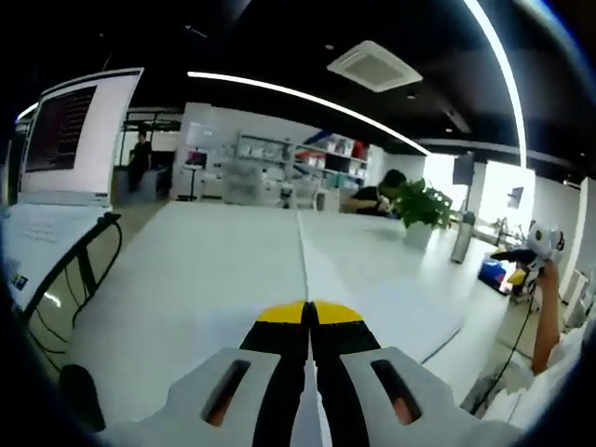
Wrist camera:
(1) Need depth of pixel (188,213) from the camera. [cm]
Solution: 78 centimetres.
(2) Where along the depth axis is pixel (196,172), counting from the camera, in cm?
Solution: 267 centimetres.
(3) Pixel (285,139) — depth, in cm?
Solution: 505 centimetres.
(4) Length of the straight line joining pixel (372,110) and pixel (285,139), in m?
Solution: 2.41 metres.
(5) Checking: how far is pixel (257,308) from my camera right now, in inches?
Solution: 12 inches.
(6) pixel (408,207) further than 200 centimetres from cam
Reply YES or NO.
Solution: NO.
